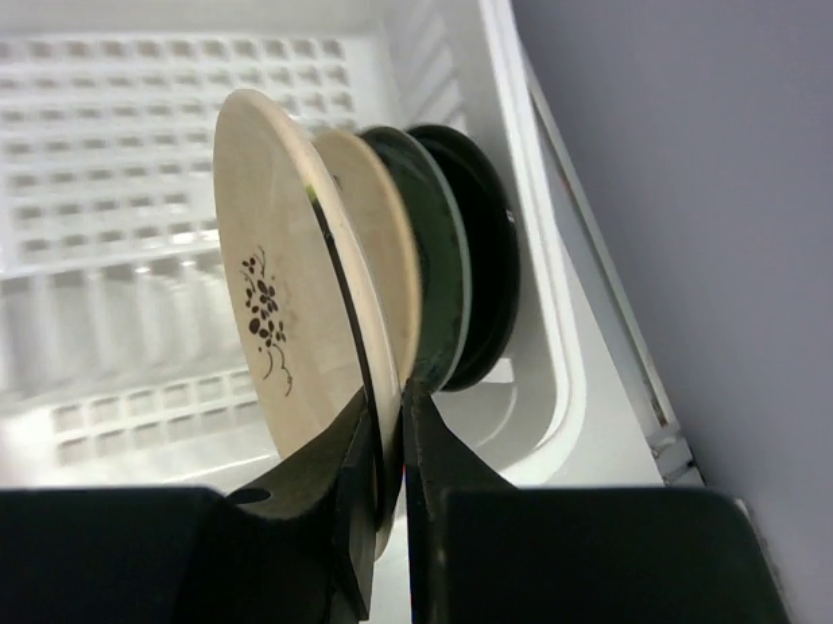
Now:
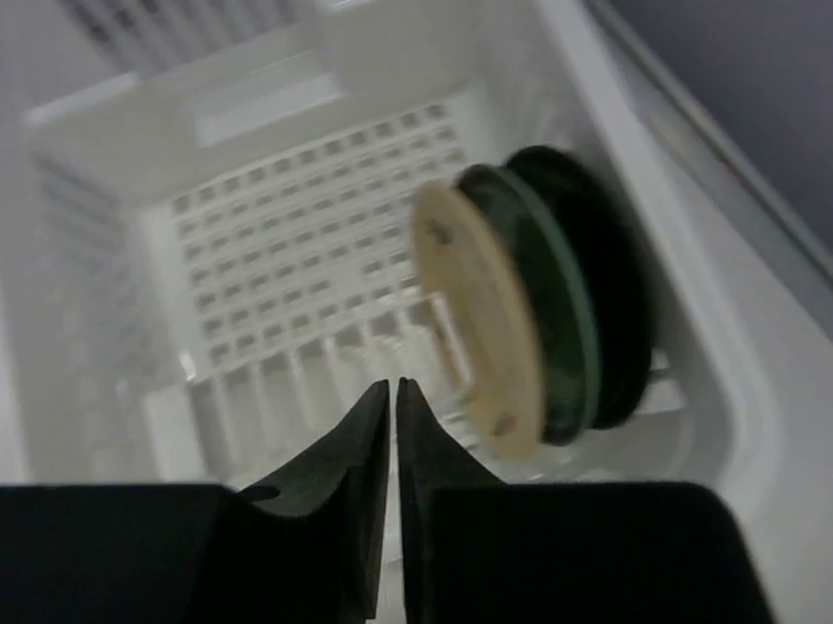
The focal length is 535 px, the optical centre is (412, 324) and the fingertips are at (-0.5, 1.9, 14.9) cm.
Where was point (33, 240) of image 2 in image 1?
out of view
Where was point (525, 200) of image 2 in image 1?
[435, 173]
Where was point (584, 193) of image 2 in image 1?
[480, 182]
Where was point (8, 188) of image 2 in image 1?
out of view
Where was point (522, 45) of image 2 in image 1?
[445, 23]
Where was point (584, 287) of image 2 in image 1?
[469, 265]
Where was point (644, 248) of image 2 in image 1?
[520, 244]
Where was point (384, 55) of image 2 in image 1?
out of view
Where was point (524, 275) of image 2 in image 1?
[418, 242]
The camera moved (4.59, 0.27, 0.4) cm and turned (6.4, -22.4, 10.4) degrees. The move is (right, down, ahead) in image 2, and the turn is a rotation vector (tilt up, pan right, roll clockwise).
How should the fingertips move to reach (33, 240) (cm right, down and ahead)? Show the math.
In image 1: out of view, so can't triangulate
Depth by eye ≈ 28.4 cm
Right of the camera ≈ -20.5 cm
Down from the camera ≈ -4.5 cm
From the fingertips = (right, down, depth) − fingertips = (-20.5, -4.5, 28.4) − (-0.5, 1.9, 14.9) = (-20.0, -6.4, 13.5) cm
Would closing now pinch that exact spot? no
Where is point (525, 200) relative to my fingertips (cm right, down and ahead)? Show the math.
In image 1: (435, 173)
Lens distortion: small
Corrected for the turn = (435, 173) rotated by (-6.4, 22.4, -10.4) degrees = (630, 204)
Shift in x = 630 − 525 = 105 px
Pixels from centre = 630 − 412 = 218 px
Depth = (focal length × move right − pixels from centre × move ahead) / shift = (535 × 4.59 − 218 × 0.4) / 105 = (2455.65 − 87.2) / 105 = 2368.45 / 105 = 22.6 cm
Right of the camera = (x − centre x) × depth / focal length = (525 − 412) × 22.6 / 535 = 4.8 cm
Down from the camera = (y − centre y) × depth / focal length = (200 − 324) × 22.6 / 535 = -5.2 cm
From the fingertips = (right, down, depth) − fingertips = (4.8, -5.2, 22.6) − (-0.5, 1.9, 14.9) = (5.3, -7.1, 7.7) cm
Would closing now pinch that exact spot? no
